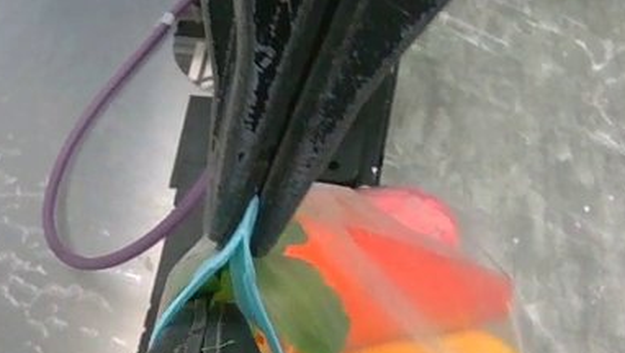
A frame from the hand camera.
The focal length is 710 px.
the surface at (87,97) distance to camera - 18.4 inches
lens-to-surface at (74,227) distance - 17.0 inches
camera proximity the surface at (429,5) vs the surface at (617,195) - the surface at (429,5)
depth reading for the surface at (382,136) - 17.4 inches
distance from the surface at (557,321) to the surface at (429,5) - 13.3 inches
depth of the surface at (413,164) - 17.2 inches
